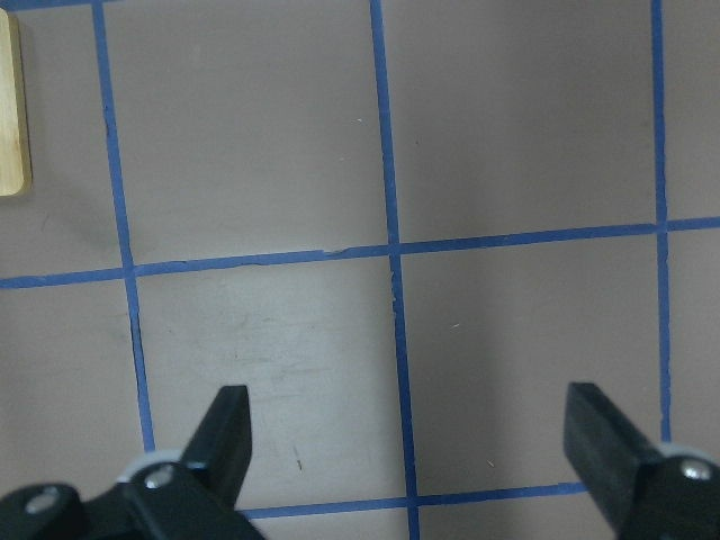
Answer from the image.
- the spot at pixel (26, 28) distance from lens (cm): 45.1
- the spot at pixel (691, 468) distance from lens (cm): 9.8
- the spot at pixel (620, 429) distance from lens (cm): 11.6
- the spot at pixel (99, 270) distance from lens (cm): 47.0
